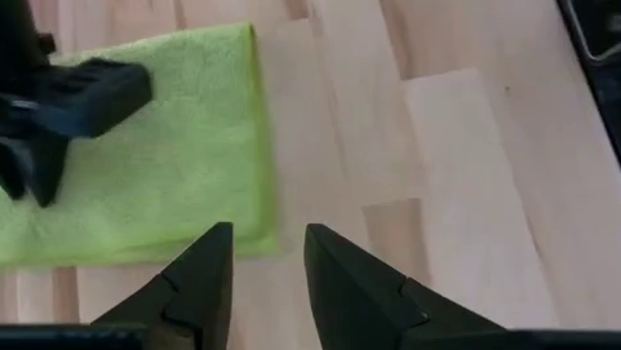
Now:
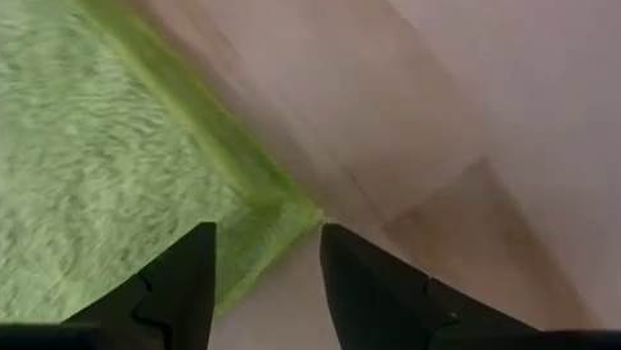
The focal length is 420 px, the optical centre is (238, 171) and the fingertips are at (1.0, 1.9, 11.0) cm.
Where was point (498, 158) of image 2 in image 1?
[424, 202]
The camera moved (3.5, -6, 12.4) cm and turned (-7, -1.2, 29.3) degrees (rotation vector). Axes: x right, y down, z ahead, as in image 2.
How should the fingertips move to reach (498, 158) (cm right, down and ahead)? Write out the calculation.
Same point in image 1: (424, 202)
Lens distortion: small
Corrected for the turn = (424, 202) rotated by (7, 1.2, -29.3) degrees = (415, 54)
Disparity in y = 54 - 158 = -104 px
Pixels from centre = 54 - 171 = -117 px
Depth = (focal length * move down - pixels from centre * move ahead) / disparity = (420 * (-6) - (-117) * 12.4) / (-104) = (-2520 - (-1450.8)) / (-104) = -1069.2 / (-104) = 10.3 cm
Right of the camera = (x - centre x) * depth / focal length = (498 - 238) * 10.3 / 420 = 6.4 cm
Down from the camera = (y - centre y) * depth / focal length = (158 - 171) * 10.3 / 420 = -0.3 cm
From the fingertips = (right, down, depth) - fingertips = (6.4, -0.3, 10.3) - (1.0, 1.9, 11.0) = (5.4, -2.2, -0.7) cm
Is that point where the fingertips would close? no
